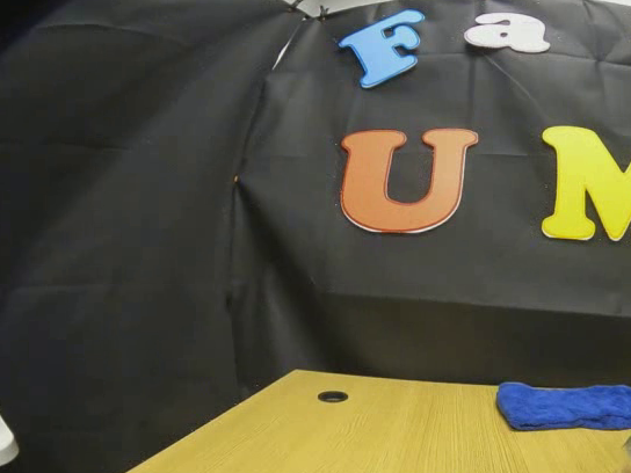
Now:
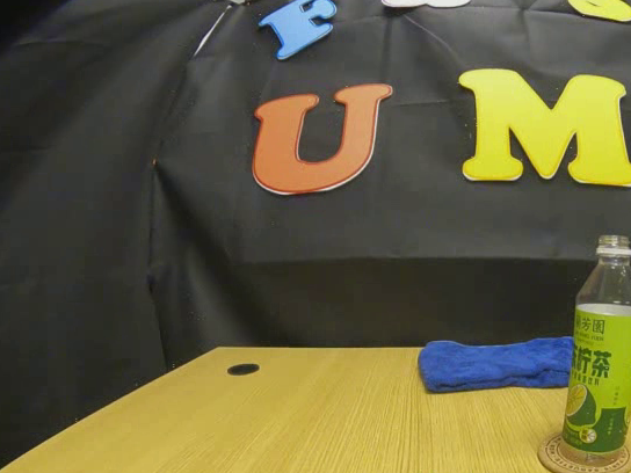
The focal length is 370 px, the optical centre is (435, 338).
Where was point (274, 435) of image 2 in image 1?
[390, 465]
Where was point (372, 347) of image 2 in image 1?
[450, 383]
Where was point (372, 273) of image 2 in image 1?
[455, 315]
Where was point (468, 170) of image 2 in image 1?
[546, 228]
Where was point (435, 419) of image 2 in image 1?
[522, 455]
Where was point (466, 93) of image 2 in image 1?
[549, 150]
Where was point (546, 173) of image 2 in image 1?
[615, 235]
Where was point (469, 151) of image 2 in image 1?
[548, 208]
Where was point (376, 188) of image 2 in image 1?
[461, 235]
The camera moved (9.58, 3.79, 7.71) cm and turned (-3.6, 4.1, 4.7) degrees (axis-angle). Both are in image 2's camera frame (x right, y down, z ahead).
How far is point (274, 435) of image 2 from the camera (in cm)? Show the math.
Match in image 1: (390, 465)
Lens distortion: too large to triangulate
Estimated depth: about 34.6 cm
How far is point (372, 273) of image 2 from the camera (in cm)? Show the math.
Match in image 1: (455, 315)
Lens distortion: too large to triangulate
Estimated depth: about 67.1 cm
